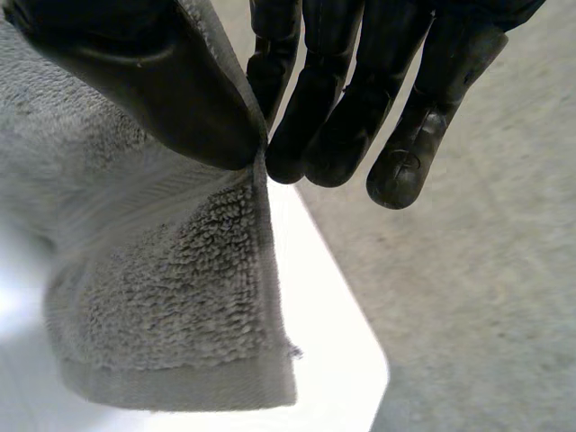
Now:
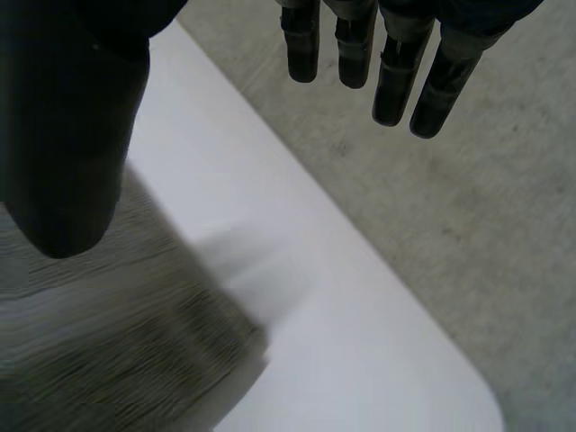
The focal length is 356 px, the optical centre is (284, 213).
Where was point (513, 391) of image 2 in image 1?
[405, 368]
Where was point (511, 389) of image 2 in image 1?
[404, 366]
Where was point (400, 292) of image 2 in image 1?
[335, 279]
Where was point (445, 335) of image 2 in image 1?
[364, 318]
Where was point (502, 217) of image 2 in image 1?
[423, 238]
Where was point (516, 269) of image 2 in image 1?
[425, 279]
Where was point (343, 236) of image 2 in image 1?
[299, 228]
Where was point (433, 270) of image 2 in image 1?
[366, 267]
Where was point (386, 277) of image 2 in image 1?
[327, 266]
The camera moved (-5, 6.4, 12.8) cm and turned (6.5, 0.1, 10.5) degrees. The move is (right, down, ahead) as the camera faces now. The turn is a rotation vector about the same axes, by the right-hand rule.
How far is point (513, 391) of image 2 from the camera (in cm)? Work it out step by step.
Same point in image 1: (405, 368)
Lens distortion: small
Corrected for the turn = (405, 368) rotated by (-6.5, -0.1, -10.5) degrees = (442, 392)
Parallax in x = 442 - 513 = -71 px
Pixels from centre = 442 - 284 = 158 px
Depth = (focal length * move right - pixels from centre * move ahead) / parallax = (356 * (-5) - 158 * 12.8) / (-71) = (-1780 - 2022.4) / (-71) = -3802.4 / (-71) = 53.6 cm
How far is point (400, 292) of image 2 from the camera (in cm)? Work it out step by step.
Same point in image 1: (335, 279)
Lens distortion: small
Corrected for the turn = (335, 279) rotated by (-6.5, -0.1, -10.5) degrees = (351, 311)
Parallax in x = 351 - 400 = -49 px
Pixels from centre = 351 - 284 = 67 px
Depth = (focal length * move right - pixels from centre * move ahead) / parallax = (356 * (-5) - 67 * 12.8) / (-49) = (-1780 - 857.6) / (-49) = -2637.6 / (-49) = 53.8 cm
